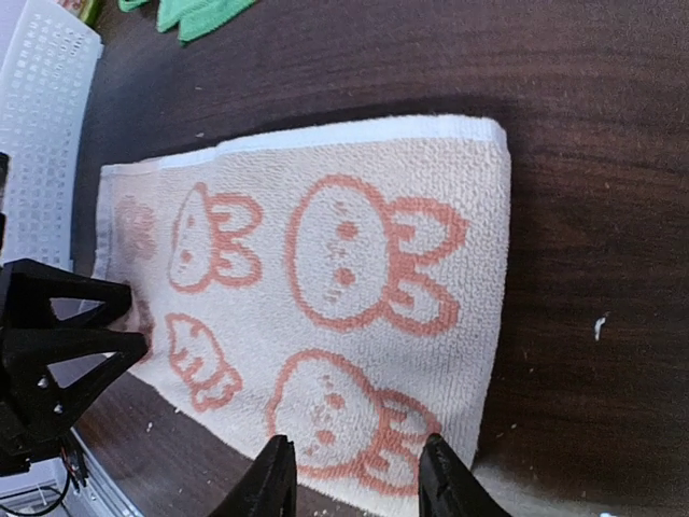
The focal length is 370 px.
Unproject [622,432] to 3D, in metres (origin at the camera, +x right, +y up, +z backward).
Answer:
(0.083, -0.053, -0.080)

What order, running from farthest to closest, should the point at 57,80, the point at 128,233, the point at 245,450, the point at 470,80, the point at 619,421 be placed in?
the point at 57,80 → the point at 128,233 → the point at 245,450 → the point at 470,80 → the point at 619,421

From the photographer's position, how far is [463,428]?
97 millimetres

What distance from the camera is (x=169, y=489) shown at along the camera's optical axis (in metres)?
0.209

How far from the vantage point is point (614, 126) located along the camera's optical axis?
8.3 centimetres

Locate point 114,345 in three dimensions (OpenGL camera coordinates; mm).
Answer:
(-122, -46, -159)

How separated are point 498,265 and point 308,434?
87 millimetres

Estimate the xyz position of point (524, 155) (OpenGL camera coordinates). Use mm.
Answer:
(53, 30, -98)

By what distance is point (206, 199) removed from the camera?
147 mm

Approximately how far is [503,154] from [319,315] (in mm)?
76

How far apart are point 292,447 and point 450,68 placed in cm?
13.1

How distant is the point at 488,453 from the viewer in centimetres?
10.2

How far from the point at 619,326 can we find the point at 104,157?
35.0 centimetres

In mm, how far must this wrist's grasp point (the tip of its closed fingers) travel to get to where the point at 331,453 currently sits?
27

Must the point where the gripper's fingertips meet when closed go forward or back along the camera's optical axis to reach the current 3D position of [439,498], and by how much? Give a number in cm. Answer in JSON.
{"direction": "back", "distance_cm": 2.1}

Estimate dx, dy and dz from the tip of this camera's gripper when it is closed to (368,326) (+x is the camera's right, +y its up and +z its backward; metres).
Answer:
(0.004, 0.033, -0.018)

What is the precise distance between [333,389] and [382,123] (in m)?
0.087

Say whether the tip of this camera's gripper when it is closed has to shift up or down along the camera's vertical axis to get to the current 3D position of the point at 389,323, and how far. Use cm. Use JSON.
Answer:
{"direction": "up", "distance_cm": 3.5}

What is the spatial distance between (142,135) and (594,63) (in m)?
0.259

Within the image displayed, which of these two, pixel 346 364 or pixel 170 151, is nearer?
pixel 346 364

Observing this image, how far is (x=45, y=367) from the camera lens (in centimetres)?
13.0

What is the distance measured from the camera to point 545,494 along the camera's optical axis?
0.297ft

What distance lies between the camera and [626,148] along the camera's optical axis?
82mm

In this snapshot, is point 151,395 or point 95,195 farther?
point 95,195

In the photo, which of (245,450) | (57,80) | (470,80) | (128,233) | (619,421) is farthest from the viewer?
(57,80)

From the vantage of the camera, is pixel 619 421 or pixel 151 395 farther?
pixel 151 395

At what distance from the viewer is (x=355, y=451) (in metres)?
0.111
